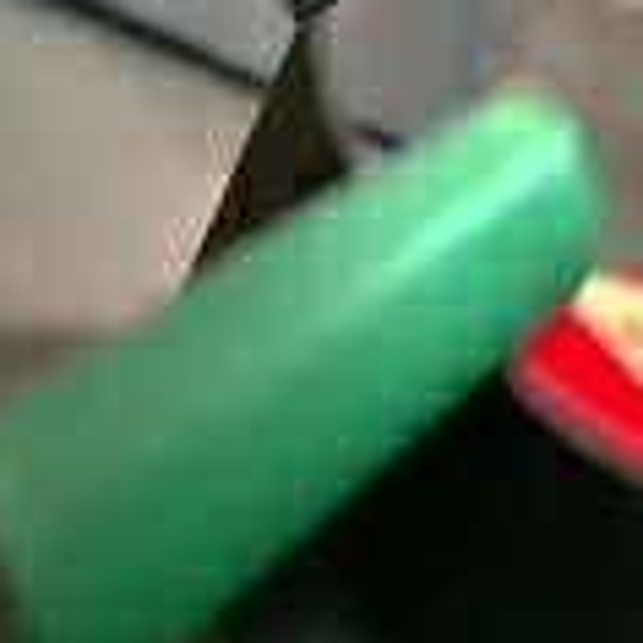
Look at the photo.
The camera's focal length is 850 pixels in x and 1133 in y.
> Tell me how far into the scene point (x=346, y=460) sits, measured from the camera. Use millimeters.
116 mm.
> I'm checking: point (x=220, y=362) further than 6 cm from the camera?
Yes.
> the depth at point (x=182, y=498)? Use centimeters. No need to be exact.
11 cm.
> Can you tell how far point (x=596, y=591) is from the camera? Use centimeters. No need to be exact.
14 cm.
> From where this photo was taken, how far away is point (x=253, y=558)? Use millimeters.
111 mm.
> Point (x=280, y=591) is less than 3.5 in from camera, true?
No.
